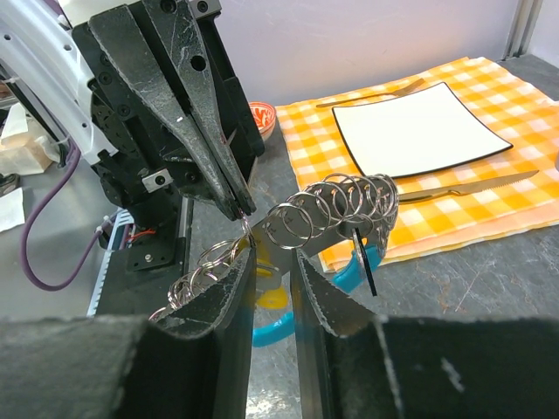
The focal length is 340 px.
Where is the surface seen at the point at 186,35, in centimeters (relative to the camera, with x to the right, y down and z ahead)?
(-4.5, -8.7, 16.9)

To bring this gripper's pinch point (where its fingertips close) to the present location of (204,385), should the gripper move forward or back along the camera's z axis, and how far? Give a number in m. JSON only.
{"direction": "back", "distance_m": 0.089}

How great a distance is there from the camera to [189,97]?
16.1 centimetres

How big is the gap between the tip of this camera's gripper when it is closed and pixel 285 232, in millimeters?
17

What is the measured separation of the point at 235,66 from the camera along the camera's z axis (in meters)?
0.70

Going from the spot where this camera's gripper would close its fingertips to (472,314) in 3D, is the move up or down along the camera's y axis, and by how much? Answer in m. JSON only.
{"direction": "down", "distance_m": 0.088}

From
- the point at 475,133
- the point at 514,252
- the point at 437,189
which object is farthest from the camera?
the point at 475,133

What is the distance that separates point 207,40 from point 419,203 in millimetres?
368

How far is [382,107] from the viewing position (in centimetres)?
62.3

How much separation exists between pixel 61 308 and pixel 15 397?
53.0cm

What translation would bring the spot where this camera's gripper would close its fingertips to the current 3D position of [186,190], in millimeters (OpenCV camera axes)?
(-52, -32, 51)

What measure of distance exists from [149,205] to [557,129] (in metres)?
0.62

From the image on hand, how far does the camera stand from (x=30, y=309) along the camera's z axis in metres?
0.48

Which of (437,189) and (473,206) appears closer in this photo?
(473,206)

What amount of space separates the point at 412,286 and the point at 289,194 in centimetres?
22.9

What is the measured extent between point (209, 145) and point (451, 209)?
39.2 centimetres

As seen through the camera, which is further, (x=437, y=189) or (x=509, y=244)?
(x=437, y=189)

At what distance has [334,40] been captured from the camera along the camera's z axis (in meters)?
0.69

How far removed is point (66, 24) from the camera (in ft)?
0.99

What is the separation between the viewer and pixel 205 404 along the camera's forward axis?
0.06m

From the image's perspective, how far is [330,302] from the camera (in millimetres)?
89

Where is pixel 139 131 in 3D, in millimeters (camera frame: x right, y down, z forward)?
(-82, -47, 202)

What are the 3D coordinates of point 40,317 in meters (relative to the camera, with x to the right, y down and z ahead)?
(-0.326, 0.147, 0.464)

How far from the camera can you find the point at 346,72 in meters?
0.73

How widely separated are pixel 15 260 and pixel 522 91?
2.992 feet

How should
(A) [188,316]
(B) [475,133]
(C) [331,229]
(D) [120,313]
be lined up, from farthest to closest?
(B) [475,133] > (D) [120,313] > (C) [331,229] > (A) [188,316]
